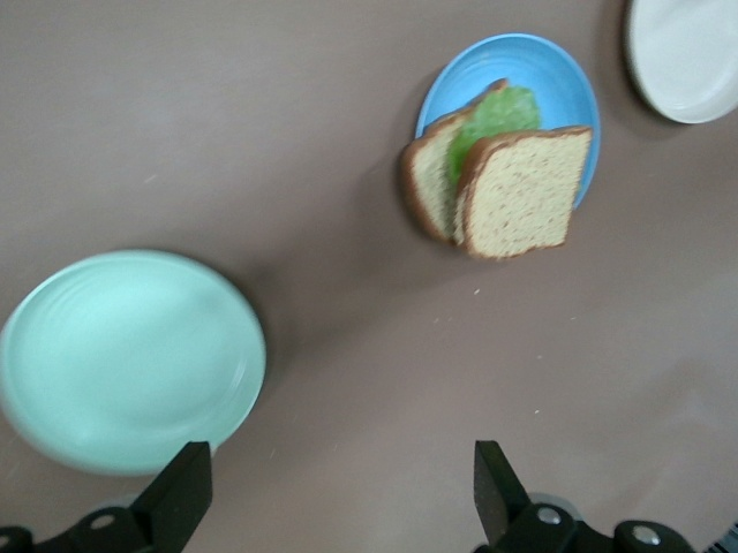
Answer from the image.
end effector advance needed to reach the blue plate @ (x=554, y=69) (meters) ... 0.292
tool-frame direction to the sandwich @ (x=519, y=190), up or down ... up
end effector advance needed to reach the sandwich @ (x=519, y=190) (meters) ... 0.227
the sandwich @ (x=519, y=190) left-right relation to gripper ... right
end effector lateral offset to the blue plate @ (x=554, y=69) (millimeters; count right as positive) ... +187
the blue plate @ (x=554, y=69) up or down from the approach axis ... up
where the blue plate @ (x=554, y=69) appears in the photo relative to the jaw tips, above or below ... above
